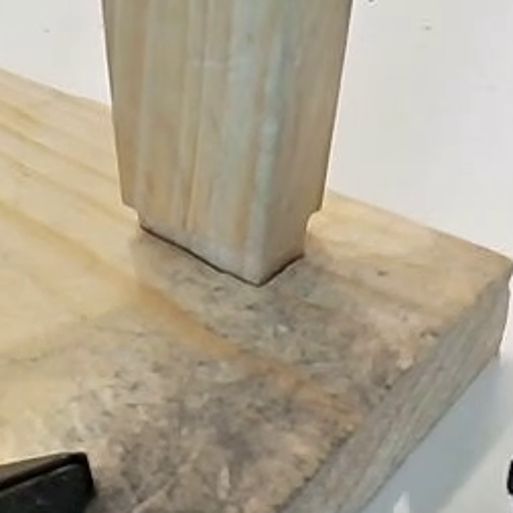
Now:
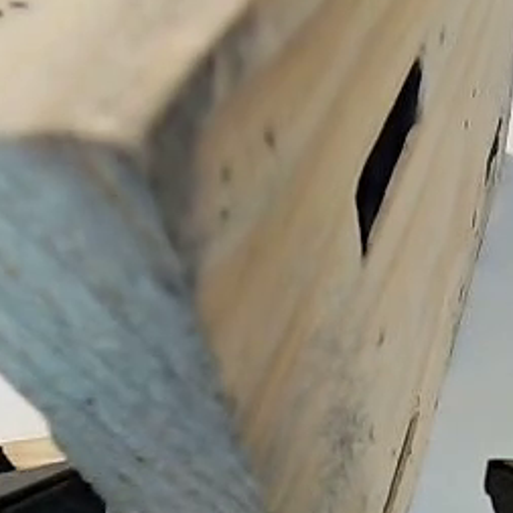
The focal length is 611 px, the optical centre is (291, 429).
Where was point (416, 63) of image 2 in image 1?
out of view
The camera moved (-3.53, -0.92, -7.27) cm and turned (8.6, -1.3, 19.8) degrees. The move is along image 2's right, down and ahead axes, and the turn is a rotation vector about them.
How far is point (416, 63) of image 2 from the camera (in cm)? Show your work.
In image 1: out of view, so can't triangulate
Depth by eye ≈ 10.4 cm
